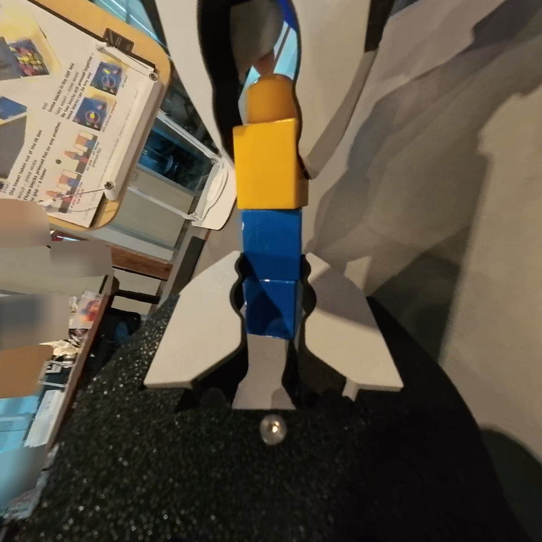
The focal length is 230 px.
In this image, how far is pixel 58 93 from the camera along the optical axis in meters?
0.33

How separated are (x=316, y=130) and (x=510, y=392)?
0.13 meters

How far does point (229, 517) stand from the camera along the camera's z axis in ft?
0.13

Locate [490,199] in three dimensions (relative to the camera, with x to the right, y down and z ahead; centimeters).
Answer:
(10.9, -3.5, 11.3)

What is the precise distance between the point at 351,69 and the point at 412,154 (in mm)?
106

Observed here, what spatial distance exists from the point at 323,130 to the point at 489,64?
130 millimetres

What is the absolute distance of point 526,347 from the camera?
0.294 ft

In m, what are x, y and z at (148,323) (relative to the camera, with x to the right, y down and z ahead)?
(-0.043, 0.018, 0.080)

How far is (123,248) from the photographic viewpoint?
2233 millimetres

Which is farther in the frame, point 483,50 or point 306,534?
point 483,50

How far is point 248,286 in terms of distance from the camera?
13.0 cm

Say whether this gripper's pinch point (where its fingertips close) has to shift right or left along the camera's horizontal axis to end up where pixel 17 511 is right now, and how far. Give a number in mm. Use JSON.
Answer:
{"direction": "left", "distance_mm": 3611}

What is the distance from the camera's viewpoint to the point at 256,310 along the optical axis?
133 mm

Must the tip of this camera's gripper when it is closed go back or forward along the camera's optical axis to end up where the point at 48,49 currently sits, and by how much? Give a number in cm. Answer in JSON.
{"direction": "forward", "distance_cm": 18.5}

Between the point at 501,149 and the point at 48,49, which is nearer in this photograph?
the point at 501,149

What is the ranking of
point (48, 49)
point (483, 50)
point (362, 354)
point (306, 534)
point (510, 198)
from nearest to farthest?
1. point (306, 534)
2. point (362, 354)
3. point (510, 198)
4. point (483, 50)
5. point (48, 49)

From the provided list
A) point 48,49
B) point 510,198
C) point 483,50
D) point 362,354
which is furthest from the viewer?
point 48,49

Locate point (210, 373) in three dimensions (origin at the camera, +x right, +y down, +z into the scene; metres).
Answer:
(-0.017, 0.029, 0.065)

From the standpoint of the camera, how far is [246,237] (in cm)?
12.2

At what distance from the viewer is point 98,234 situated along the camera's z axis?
308.4 cm

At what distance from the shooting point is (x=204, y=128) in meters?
2.65

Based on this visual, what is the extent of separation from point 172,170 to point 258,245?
14.474 feet

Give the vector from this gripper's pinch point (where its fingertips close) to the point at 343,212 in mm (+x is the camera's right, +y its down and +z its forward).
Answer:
(59, -39, 42)

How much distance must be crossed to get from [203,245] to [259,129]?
14.59 inches

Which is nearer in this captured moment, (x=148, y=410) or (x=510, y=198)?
(x=148, y=410)

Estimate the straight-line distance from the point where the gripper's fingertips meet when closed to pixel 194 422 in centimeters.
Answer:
10.4

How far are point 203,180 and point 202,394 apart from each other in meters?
3.90
